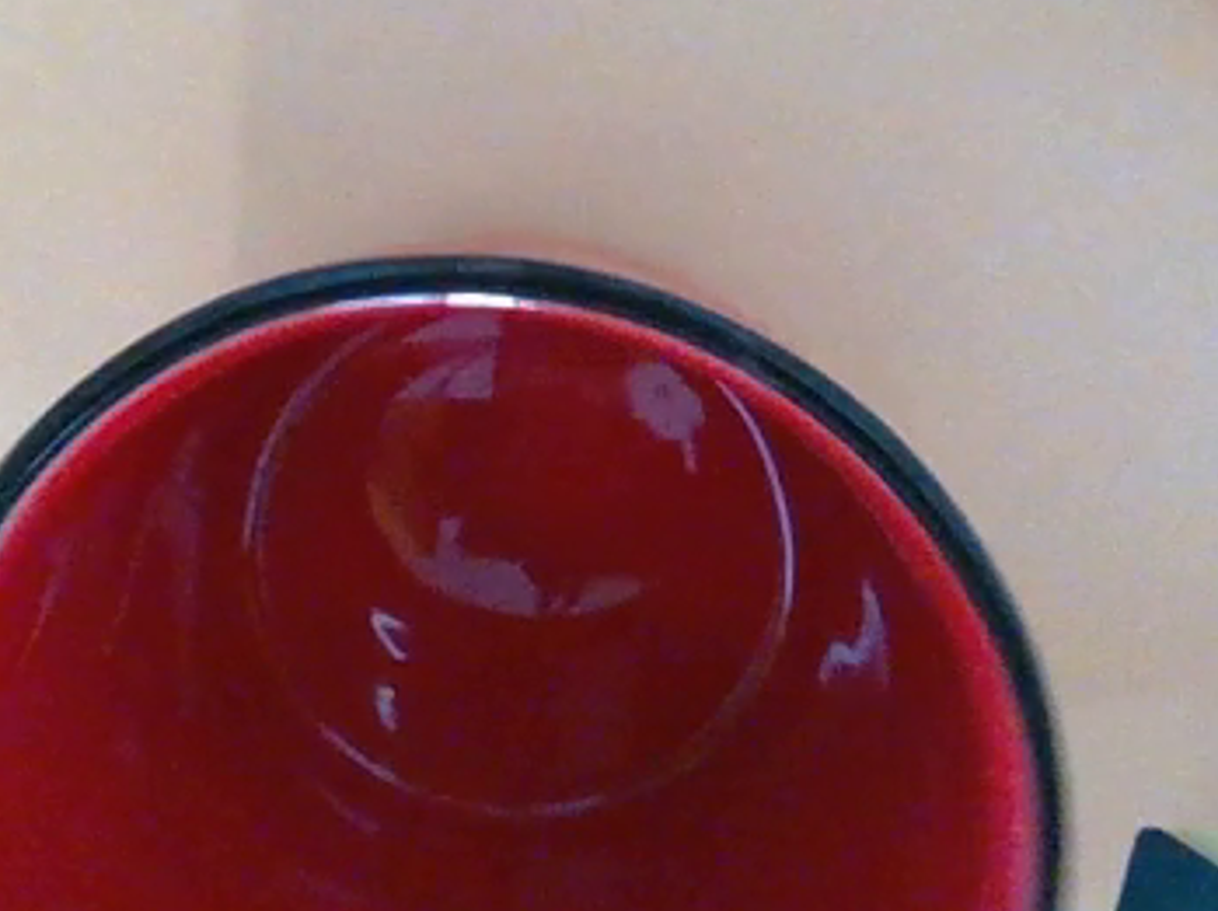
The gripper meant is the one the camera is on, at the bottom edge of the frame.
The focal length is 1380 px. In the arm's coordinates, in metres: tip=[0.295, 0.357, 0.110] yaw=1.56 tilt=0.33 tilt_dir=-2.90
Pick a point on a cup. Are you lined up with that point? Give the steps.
Cup: at (490, 752)
Where the gripper would land: (494, 568)
Error right in the picture ≈ -0.001 m
Error up in the picture ≈ -0.025 m
Picture right, in the arm's axes = (cos(yaw), sin(yaw)) = (cos(1.56), sin(1.56)) = (0.011, 1.000)
Picture up, in the arm's axes = (-sin(yaw), cos(yaw)) = (-1.000, 0.011)
Move = error right × picture right + error up × picture up = -0.001 × (0.011, 1.000) + (-0.025) × (-1.000, 0.011) = (0.025, -0.001) m
Goal = tip + move = (0.295, 0.357) + (0.025, -0.001) = (0.320, 0.356) m
Length of the move = √(0.025² + (-0.001)²) = 0.025 m
Lined up (within 0.02 m)? 0.025 ≥ 0.02, so no
